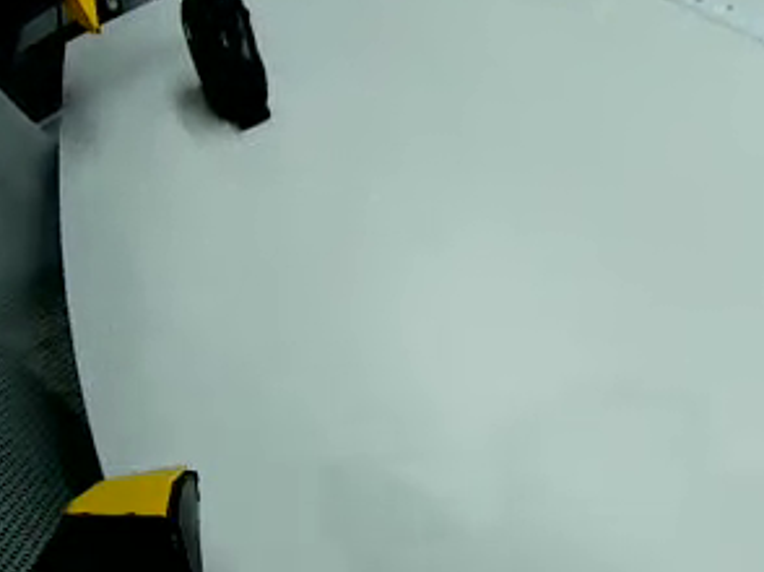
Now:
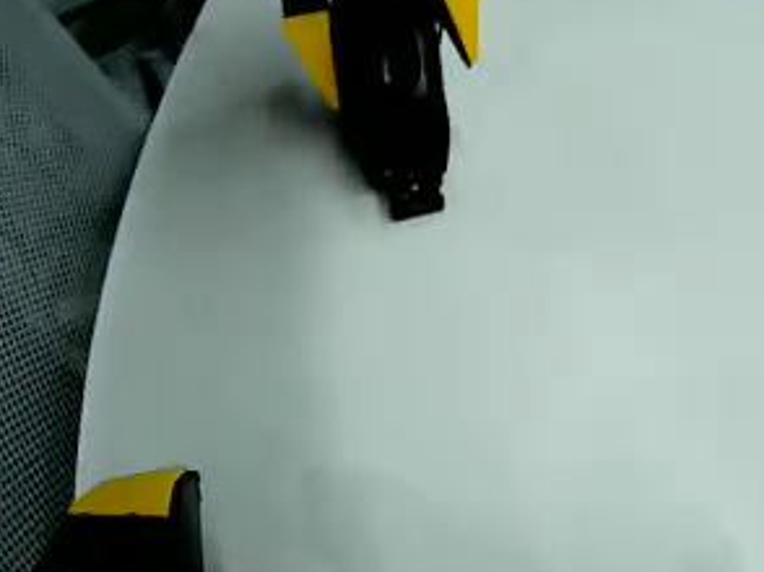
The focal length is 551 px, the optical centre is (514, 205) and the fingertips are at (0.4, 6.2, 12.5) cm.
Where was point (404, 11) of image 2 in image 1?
[232, 9]
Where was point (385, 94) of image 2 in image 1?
[230, 59]
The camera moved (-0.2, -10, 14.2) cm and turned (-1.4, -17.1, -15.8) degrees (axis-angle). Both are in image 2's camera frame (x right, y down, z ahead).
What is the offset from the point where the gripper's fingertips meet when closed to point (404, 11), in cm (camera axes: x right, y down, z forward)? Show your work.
Match in image 1: (232, 9)
Lens distortion: too large to triangulate
Depth ≈ 22.1 cm
Right of the camera ≈ -4.7 cm
Down from the camera ≈ -8.3 cm
Offset = (right, down, depth) - fingertips = (-4.7, -8.3, 22.1) - (0.4, 6.2, 12.5) = (-5.1, -14.5, 9.6) cm
Between the fingers? no
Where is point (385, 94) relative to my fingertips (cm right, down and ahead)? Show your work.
Match in image 1: (230, 59)
Lens distortion: too large to triangulate
Depth ≈ 22.2 cm
Right of the camera ≈ -5.4 cm
Down from the camera ≈ -4.6 cm
Offset = (right, down, depth) - fingertips = (-5.4, -4.6, 22.2) - (0.4, 6.2, 12.5) = (-5.8, -10.8, 9.7) cm
Between the fingers? no
